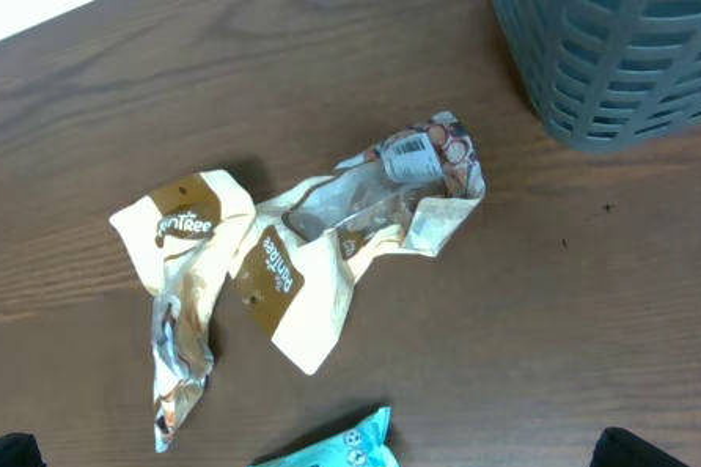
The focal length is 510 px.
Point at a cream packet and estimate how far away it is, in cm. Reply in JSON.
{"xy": [403, 194], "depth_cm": 36.6}
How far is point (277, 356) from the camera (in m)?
0.419
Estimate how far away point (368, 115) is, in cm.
43.9
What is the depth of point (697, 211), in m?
0.344
